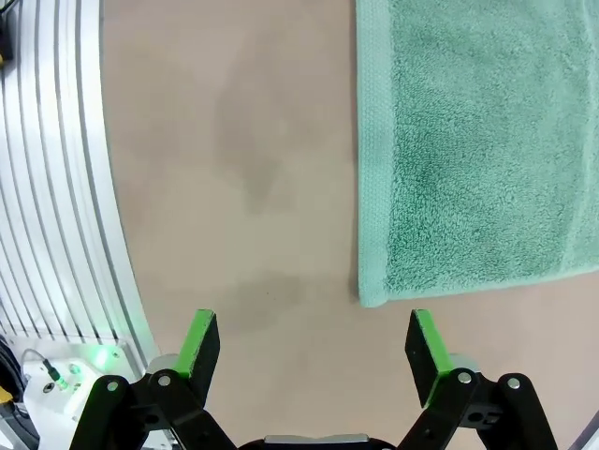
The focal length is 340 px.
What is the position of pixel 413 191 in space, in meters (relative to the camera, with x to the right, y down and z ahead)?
(0.064, -0.024, 0.187)

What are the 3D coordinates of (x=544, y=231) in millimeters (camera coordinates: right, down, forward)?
(174, -1, 201)

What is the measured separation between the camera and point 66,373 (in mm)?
356

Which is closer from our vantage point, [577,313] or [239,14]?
[239,14]

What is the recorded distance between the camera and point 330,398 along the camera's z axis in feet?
0.802

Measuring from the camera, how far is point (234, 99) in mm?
162

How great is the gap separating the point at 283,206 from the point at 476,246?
0.416ft

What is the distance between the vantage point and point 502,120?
171 millimetres

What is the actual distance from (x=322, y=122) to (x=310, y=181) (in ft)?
0.105

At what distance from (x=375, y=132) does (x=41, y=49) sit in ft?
1.172

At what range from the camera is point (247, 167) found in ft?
0.576

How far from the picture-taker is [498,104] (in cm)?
16.7

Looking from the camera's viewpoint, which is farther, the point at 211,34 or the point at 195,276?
the point at 195,276

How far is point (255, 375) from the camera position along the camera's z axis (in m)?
0.231

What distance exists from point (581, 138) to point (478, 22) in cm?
11.4

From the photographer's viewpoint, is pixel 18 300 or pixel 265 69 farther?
pixel 18 300

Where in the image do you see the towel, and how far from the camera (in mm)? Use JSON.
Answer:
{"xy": [477, 141], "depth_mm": 176}

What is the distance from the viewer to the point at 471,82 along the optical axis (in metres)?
0.163
